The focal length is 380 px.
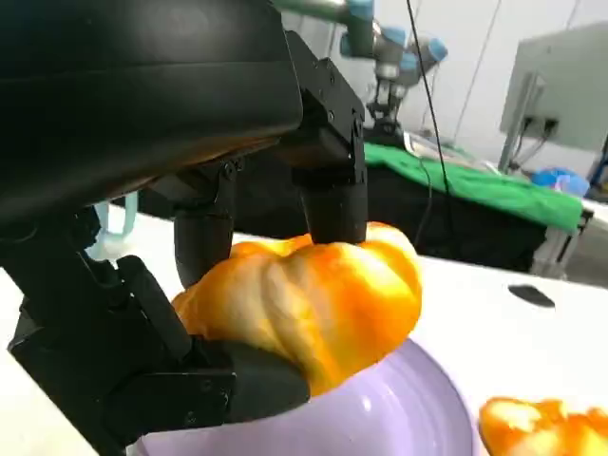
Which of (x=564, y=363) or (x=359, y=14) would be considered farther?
(x=359, y=14)

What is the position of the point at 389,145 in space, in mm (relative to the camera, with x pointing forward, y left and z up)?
(1110, -239, 249)

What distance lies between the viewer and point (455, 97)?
76.57 inches

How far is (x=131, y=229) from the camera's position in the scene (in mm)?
438

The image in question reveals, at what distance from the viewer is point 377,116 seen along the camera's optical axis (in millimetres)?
1241

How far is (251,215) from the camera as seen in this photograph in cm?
77.0

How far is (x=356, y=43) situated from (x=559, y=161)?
151.5 cm

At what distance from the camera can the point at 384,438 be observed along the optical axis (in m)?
0.221

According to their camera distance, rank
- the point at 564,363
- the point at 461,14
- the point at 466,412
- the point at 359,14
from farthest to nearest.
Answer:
the point at 461,14, the point at 359,14, the point at 564,363, the point at 466,412

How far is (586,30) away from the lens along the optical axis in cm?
108.7

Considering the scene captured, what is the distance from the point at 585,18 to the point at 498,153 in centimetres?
74.2

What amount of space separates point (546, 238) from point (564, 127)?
568 mm

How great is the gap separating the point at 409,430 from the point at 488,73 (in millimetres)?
2112

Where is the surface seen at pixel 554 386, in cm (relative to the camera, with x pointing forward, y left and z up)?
(31.1, -20.6, -13.3)

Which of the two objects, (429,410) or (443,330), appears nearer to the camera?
(429,410)

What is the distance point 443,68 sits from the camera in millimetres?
1904

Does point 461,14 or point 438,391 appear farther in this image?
point 461,14

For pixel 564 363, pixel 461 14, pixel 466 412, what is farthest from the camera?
pixel 461 14

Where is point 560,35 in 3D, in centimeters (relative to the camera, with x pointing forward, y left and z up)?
(118.0, -80.1, 62.2)

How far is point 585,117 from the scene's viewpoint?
3.555 ft

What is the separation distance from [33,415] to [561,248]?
928 mm

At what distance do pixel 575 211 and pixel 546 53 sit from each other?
76.0 centimetres

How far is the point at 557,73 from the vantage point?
3.893 ft
